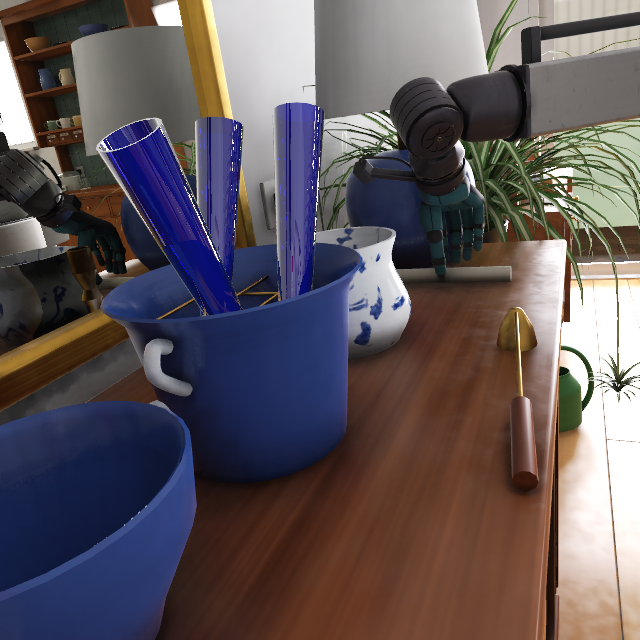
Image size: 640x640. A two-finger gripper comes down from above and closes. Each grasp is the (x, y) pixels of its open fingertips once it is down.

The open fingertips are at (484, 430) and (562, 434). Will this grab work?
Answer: Yes

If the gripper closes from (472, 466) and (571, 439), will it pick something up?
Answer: Yes

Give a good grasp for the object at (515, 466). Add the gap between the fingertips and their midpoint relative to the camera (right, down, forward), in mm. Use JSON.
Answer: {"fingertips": [[495, 445], [551, 447]], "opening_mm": 38, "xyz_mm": [145, 91, 396]}

